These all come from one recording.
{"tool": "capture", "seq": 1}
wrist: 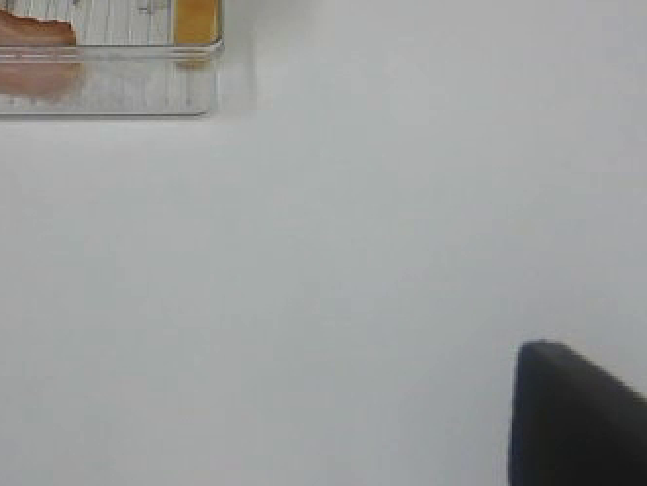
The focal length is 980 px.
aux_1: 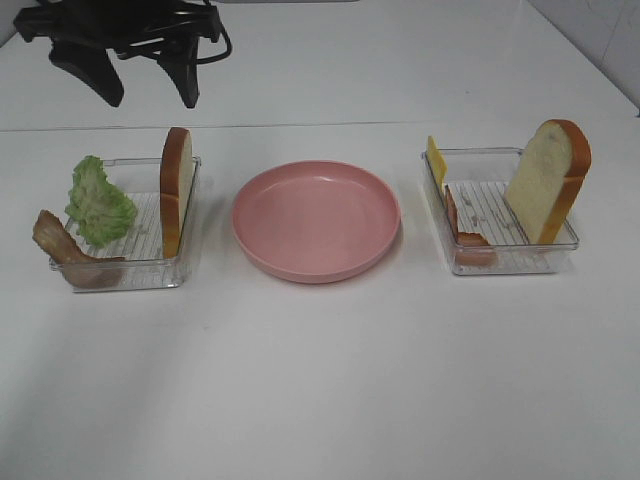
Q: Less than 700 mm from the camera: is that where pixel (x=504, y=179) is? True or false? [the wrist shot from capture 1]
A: True
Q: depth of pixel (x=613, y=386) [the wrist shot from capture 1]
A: Around 110 mm
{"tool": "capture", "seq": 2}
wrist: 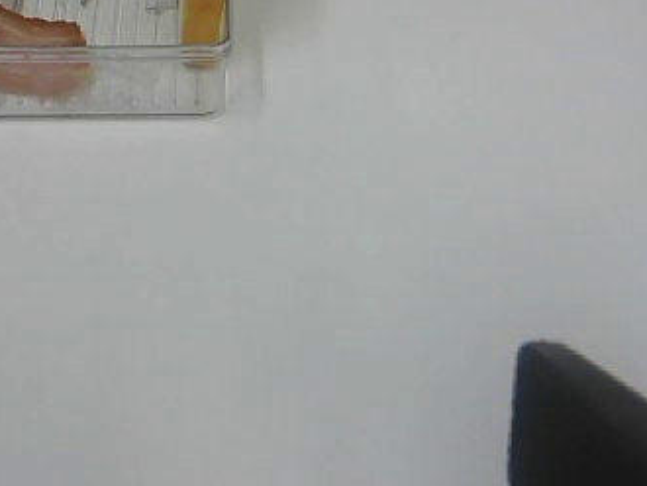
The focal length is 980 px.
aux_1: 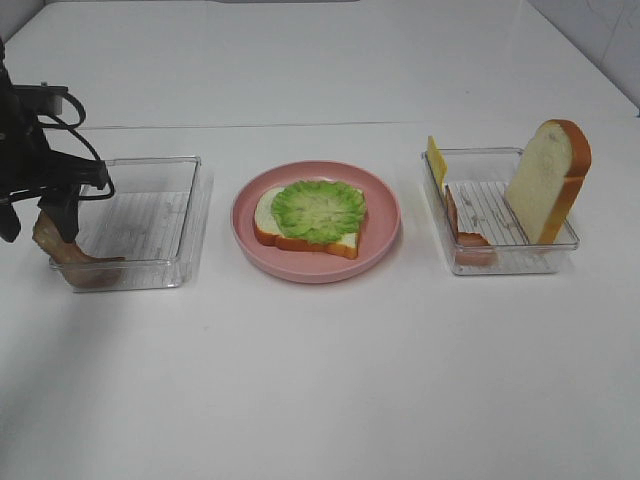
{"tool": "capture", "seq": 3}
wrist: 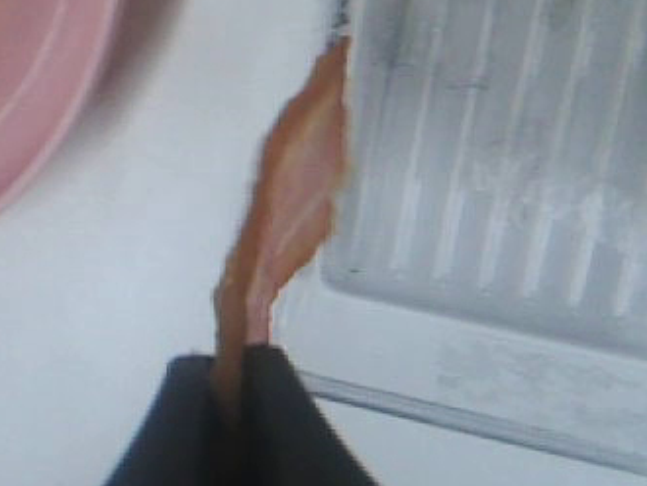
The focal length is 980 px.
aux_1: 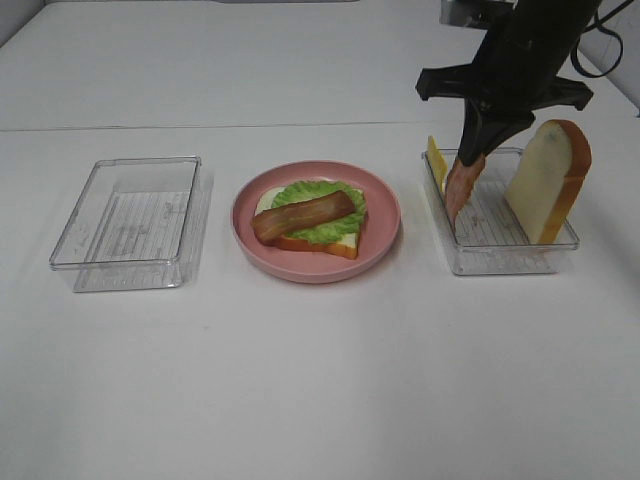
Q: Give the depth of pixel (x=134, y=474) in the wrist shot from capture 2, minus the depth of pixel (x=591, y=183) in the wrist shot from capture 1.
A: -99 mm
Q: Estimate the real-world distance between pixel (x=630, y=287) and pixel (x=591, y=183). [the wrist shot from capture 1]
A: Around 55 mm
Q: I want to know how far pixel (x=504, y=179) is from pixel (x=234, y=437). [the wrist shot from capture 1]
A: Around 176 mm
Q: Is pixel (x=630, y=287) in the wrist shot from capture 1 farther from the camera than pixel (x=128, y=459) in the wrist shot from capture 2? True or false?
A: True
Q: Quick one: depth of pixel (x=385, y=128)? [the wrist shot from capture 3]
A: Around 254 mm
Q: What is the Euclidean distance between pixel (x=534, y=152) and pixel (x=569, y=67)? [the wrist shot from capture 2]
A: Around 62 mm
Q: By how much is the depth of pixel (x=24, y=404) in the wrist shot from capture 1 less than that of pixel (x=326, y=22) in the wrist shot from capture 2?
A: 141 mm
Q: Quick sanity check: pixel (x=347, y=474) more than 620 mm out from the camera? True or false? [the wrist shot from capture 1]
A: False
